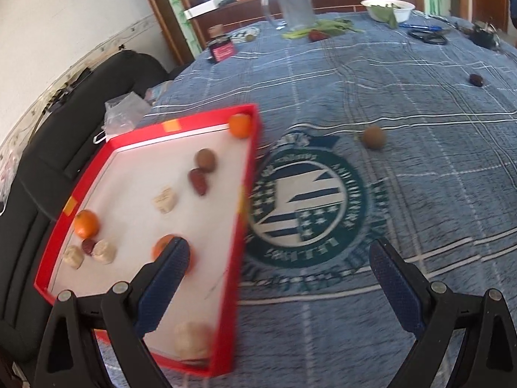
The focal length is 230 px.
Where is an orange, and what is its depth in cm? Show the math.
Pixel: (239, 122)
Endpoints: (239, 113), (239, 138)
Apparent size = 138 - 113 = 25 px
Actual size ≈ 2.7 cm
Depth = focal length · actual size / apparent size = 230 · 2.7 / 25 = 24.8 cm
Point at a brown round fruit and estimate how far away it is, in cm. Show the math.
Pixel: (206, 159)
Endpoints: (205, 148), (205, 172)
Apparent size = 172 - 148 = 24 px
Actual size ≈ 2.4 cm
Depth = focal length · actual size / apparent size = 230 · 2.4 / 24 = 23.0 cm
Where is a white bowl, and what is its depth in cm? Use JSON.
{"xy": [403, 13], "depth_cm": 41.1}
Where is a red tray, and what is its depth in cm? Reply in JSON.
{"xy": [191, 131], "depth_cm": 28.0}
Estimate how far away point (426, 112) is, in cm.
21.9
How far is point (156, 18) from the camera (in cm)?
105.4
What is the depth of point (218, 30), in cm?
41.1
